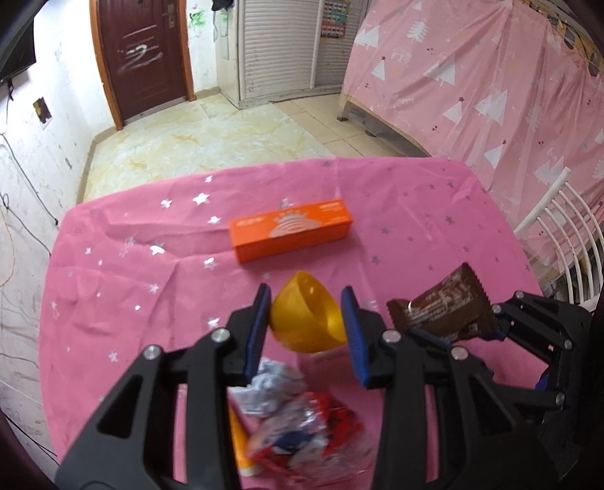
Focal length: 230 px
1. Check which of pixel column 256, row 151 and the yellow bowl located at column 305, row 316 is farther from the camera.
Pixel column 256, row 151
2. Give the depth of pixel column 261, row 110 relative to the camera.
About 1801 millimetres
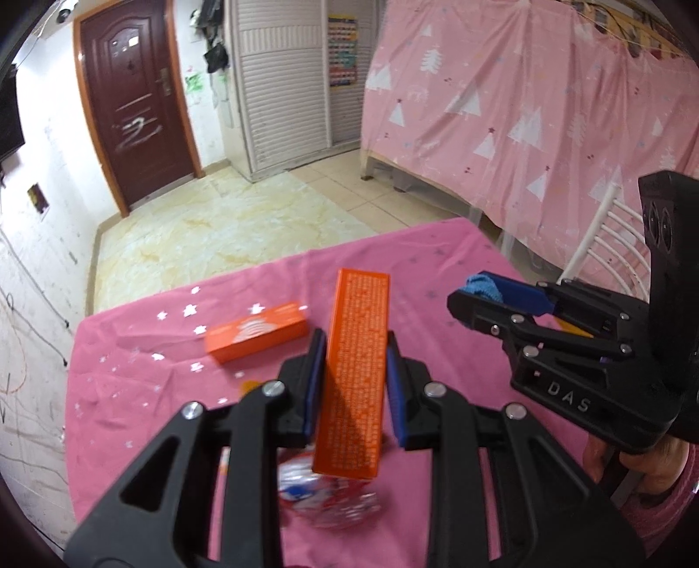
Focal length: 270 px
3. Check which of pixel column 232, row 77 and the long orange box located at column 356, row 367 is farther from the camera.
Pixel column 232, row 77
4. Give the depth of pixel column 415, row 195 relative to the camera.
About 1763 millimetres
